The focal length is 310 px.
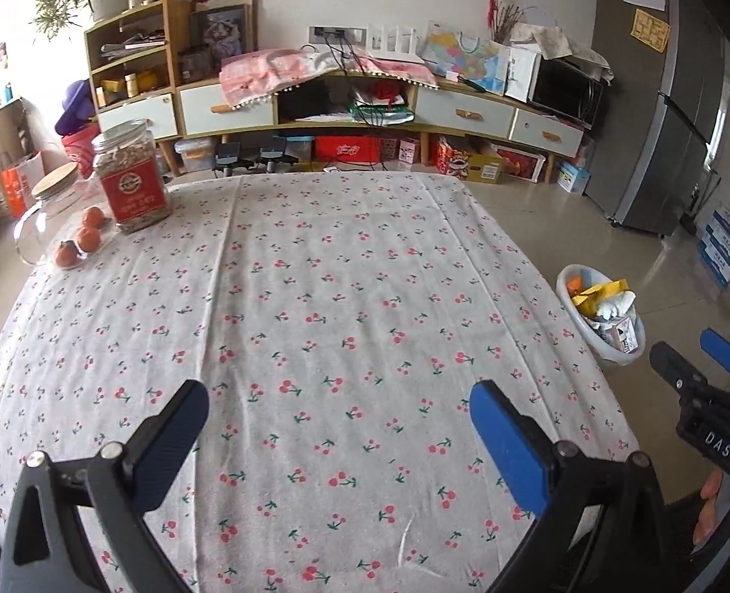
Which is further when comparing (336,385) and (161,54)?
(161,54)

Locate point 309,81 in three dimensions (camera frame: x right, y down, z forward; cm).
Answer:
(-20.4, -86.1, 102.2)

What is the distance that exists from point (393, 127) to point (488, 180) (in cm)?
49.4

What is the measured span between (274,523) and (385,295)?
0.235m

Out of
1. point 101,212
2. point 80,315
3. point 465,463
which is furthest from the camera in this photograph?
point 101,212

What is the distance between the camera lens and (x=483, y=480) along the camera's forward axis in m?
0.199

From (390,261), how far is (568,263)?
0.933 m

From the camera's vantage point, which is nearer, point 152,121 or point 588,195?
point 152,121

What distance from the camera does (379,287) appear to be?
330mm

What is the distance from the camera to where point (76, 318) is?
0.802ft

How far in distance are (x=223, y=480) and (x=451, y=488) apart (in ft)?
0.550

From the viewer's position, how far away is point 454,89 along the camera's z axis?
1024mm

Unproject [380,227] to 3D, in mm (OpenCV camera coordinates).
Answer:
(21, -90, 403)

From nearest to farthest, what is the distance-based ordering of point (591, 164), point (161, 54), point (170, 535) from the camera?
point (170, 535)
point (161, 54)
point (591, 164)

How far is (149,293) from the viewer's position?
285 millimetres

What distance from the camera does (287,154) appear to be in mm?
1162

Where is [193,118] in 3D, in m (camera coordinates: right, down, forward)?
(-0.645, -0.694, 0.927)

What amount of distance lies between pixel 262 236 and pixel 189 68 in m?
1.073

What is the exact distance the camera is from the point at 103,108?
0.745 meters

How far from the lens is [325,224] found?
1.298 feet

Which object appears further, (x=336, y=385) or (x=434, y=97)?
(x=434, y=97)

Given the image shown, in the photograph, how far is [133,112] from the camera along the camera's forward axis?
31.94 inches

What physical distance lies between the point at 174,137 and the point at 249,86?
1.241 feet
